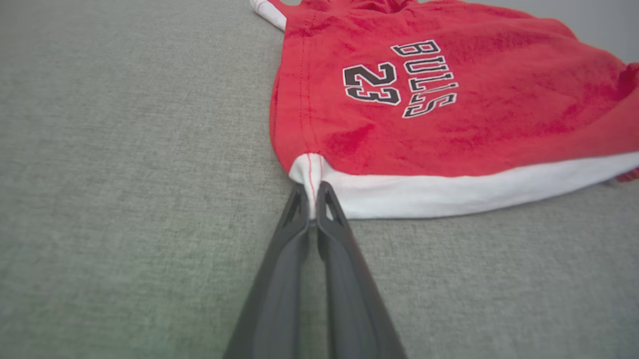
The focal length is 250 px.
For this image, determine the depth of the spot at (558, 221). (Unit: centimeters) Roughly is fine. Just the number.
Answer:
12
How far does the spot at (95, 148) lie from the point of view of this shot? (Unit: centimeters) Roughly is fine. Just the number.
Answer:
11
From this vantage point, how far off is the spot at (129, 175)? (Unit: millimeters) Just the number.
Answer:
100
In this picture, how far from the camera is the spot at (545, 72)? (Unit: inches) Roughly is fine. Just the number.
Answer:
5
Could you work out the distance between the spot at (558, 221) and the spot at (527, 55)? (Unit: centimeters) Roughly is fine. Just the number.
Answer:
10
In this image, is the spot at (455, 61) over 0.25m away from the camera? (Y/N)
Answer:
N
